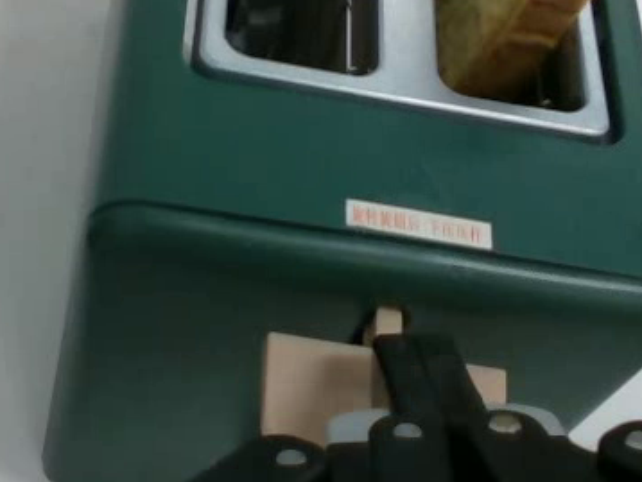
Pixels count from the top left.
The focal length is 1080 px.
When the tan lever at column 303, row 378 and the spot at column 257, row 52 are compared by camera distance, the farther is the spot at column 257, row 52.
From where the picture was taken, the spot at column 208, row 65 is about 0.237 metres away.
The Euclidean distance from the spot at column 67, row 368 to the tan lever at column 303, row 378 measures 0.086 metres.
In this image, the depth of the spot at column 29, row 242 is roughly 0.393 metres.
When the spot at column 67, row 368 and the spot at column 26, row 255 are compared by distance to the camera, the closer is the spot at column 67, row 368.
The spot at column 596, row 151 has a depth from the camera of 0.252 metres.
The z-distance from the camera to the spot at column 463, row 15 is 0.303 metres.
